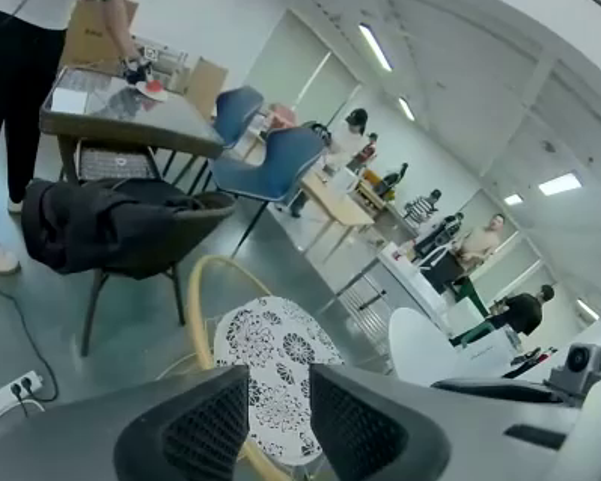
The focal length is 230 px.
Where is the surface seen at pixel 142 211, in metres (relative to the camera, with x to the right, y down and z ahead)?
(-0.259, -0.050, 0.325)

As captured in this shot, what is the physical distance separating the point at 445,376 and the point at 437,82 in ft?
13.768

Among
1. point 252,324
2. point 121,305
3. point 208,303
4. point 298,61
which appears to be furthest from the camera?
point 298,61

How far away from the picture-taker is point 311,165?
1166 millimetres

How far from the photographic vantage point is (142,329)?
0.714m

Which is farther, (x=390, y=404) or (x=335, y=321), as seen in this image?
(x=335, y=321)

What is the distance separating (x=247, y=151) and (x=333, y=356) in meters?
2.082

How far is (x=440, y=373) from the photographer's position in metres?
0.538

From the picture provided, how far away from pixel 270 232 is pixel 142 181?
47.40 inches

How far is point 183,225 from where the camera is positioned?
408 millimetres

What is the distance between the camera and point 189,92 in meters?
2.968

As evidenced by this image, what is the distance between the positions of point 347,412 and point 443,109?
5.007 m

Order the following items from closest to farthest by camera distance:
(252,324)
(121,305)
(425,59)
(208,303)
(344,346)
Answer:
(252,324), (121,305), (208,303), (344,346), (425,59)

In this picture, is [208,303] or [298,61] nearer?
[208,303]

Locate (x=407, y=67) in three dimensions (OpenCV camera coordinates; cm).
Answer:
(186.0, -297.7, 322.0)

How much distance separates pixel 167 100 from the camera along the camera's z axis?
0.860m

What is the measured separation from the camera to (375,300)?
5.347 feet

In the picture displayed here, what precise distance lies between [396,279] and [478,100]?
3113 mm

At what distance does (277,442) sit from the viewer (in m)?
0.363

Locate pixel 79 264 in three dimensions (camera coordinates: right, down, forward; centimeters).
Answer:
(-37.9, 3.8, 28.9)

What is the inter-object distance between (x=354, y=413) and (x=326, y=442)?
0.028m

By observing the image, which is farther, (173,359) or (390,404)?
(173,359)

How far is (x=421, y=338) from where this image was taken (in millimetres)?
622
